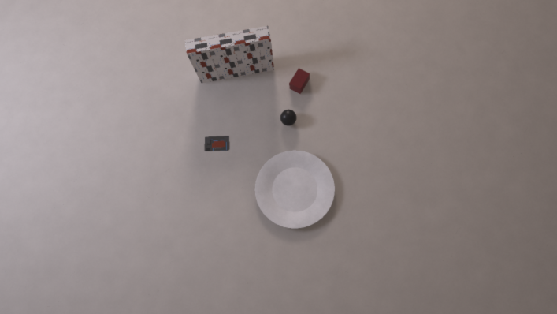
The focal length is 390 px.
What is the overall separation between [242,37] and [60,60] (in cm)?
73.3

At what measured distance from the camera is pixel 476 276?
1202 mm

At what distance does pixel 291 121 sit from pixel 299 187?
0.736ft

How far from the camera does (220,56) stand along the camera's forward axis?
1312mm

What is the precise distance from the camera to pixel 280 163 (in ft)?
4.38

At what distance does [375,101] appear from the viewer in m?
1.40

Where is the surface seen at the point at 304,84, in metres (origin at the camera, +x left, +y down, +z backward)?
(-0.093, -0.257, -1.407)

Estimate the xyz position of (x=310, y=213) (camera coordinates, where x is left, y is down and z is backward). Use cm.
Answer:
(-10.6, 18.4, -127.8)

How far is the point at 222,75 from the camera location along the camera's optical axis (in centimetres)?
142.5

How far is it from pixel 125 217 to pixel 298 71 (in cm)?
76.6

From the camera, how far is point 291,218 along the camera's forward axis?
50.21 inches

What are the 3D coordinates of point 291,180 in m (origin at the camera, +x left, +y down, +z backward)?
(-0.043, 0.078, -1.322)

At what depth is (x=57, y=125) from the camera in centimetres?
142.9

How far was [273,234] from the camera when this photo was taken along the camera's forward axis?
127.4 cm

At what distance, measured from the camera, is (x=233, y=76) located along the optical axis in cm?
144.8

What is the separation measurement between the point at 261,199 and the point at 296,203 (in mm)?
117
